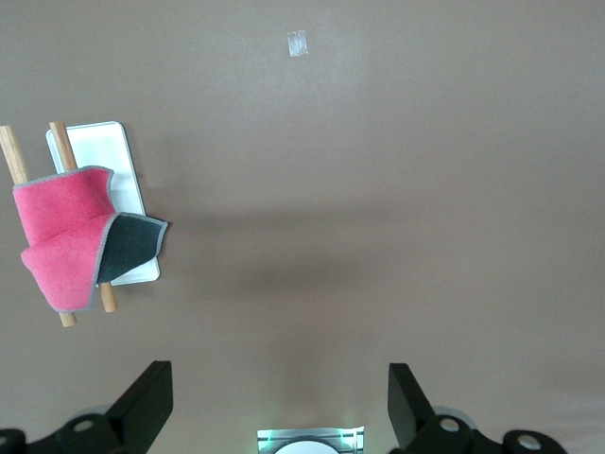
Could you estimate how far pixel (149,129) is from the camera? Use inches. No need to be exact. Approx. 20 inches
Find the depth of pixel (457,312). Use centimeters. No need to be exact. Approx. 61 centimeters
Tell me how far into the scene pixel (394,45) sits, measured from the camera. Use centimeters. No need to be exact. Approx. 49 centimeters
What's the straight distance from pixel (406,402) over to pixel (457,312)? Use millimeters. Approx. 541 millimeters
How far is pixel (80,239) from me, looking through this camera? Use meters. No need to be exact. Approx. 0.43 meters
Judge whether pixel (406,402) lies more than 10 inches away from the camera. No
